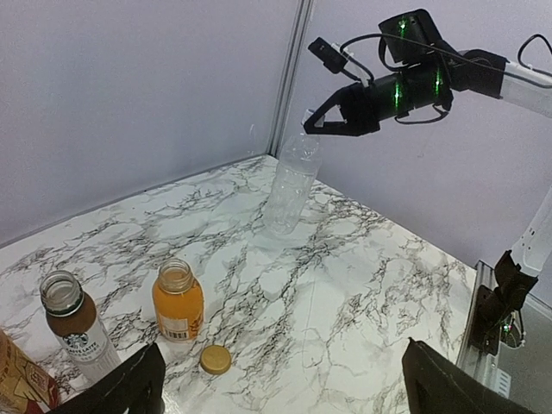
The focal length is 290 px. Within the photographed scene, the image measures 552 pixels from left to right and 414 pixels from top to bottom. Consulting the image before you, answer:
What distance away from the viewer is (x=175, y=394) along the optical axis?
0.285 meters

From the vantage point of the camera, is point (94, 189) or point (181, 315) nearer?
point (181, 315)

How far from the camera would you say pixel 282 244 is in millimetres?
563

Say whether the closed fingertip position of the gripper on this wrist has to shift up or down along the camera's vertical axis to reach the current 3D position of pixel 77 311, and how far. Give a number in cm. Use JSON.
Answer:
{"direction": "down", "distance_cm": 3.1}

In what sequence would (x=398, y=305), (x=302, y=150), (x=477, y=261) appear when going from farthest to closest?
(x=477, y=261), (x=398, y=305), (x=302, y=150)

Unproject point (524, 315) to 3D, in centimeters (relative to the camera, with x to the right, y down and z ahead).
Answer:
(57.9, 24.3, 49.4)

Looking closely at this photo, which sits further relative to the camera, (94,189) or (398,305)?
(94,189)

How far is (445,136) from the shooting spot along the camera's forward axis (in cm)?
62.2

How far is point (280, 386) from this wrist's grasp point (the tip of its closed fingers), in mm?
284

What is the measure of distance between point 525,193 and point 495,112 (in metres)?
0.208

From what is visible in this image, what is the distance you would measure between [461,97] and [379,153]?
0.889 feet

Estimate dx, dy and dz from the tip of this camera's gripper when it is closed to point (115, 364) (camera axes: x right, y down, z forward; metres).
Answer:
(-0.188, 0.118, 0.169)

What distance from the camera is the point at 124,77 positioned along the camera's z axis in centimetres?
47.1

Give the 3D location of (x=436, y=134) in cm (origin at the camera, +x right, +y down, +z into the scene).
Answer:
(38.6, -19.3, 63.6)

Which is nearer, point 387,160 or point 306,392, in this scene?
point 306,392

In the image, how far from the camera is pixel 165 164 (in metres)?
0.662

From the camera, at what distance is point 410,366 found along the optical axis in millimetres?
87

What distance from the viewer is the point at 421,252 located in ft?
2.073

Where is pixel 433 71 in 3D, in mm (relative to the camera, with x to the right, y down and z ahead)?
(182, -170, 289)

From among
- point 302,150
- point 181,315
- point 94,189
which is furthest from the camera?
point 94,189

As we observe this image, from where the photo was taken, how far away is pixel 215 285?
44.5 cm

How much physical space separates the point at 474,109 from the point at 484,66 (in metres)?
0.368

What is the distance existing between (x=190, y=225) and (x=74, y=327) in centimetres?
36.9

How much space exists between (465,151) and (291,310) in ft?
1.807

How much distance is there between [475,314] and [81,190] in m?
0.852

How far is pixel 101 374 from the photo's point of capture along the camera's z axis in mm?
243

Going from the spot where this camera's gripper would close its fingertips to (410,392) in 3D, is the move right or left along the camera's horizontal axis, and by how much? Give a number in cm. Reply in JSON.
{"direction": "right", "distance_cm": 4.5}
